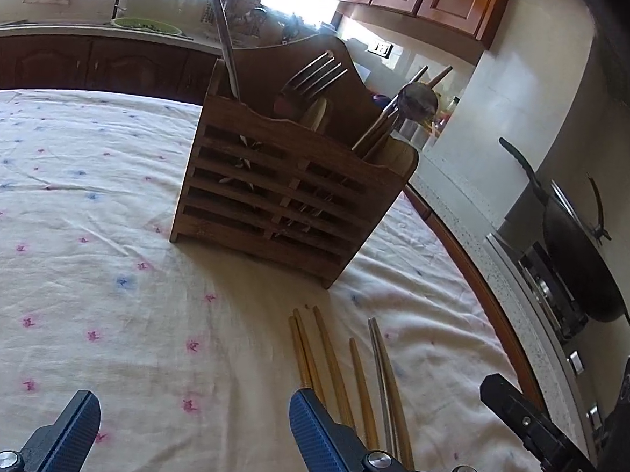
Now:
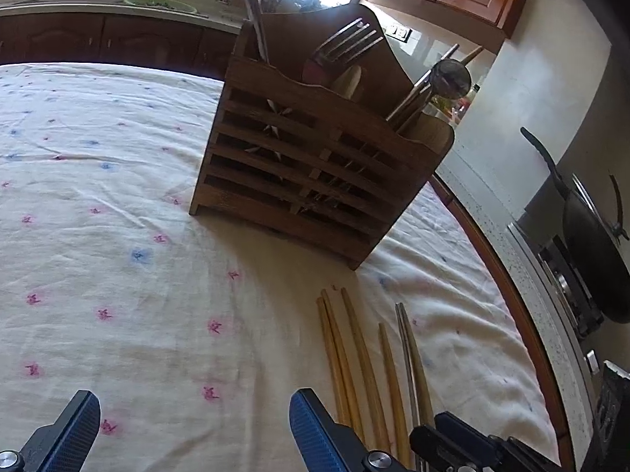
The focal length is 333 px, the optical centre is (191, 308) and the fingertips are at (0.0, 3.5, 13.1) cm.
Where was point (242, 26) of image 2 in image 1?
[217, 62]
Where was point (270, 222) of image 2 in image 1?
[245, 247]
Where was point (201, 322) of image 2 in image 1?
[180, 342]
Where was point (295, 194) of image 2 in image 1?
[267, 221]
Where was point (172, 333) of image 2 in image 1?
[154, 352]
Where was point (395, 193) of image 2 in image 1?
[362, 215]
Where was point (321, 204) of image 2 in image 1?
[292, 230]
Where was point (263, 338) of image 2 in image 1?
[238, 355]
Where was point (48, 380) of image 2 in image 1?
[44, 395]
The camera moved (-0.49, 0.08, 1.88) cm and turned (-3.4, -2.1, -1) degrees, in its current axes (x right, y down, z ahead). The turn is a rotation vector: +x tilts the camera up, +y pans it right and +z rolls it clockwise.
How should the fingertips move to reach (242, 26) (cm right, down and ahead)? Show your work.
Match in image 1: (217, 62)
Lens distortion: too large to triangulate
Depth by eye: about 12.5 cm
Right of the camera: about 2.7 cm
Down from the camera: about -14.7 cm
From the fingertips = (right, down, depth) - fingertips = (2.7, -14.7, 12.5) - (0.0, 3.5, 13.1) = (2.7, -18.2, -0.6) cm
Between the fingers? no
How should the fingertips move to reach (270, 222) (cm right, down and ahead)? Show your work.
Match in image 1: (245, 247)
Lens distortion: too large to triangulate
Depth by eye: about 22.5 cm
Right of the camera: about 5.6 cm
Down from the camera: about -6.0 cm
From the fingertips = (right, down, depth) - fingertips = (5.6, -6.0, 22.5) - (0.0, 3.5, 13.1) = (5.6, -9.5, 9.4) cm
Between the fingers? no
